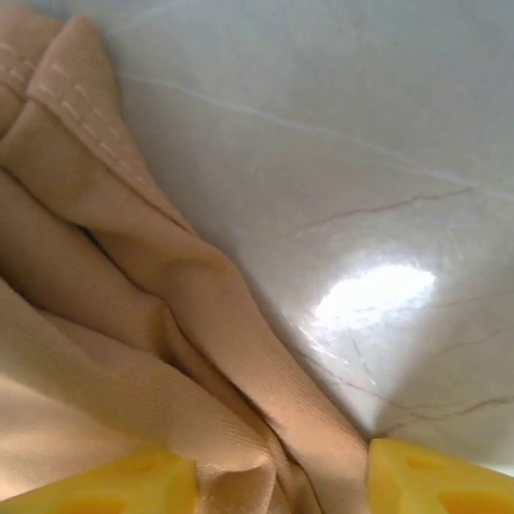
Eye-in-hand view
Pointing the fingers straight at the tan cloth at pixel (85, 297) calls for a shift of 31 mm to the left and 38 mm up.
Relative to the camera, the tan cloth at pixel (85, 297) sits at a depth of 74 mm.
